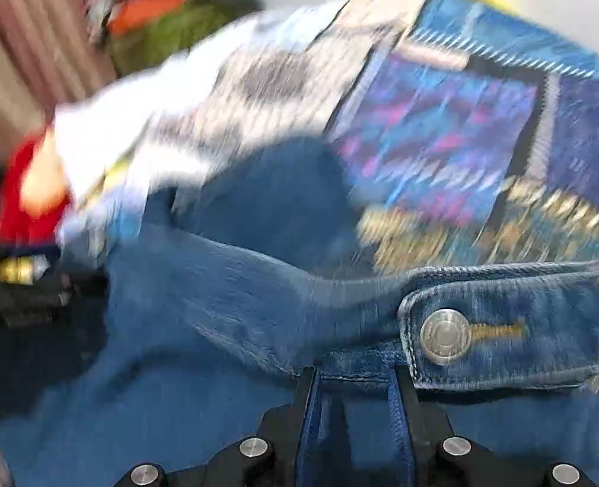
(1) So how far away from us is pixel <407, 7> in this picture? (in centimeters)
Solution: 42.3 centimeters
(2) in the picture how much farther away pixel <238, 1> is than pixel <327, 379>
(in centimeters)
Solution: 119.2 centimeters
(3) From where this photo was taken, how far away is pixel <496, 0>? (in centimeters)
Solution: 87.0 centimeters
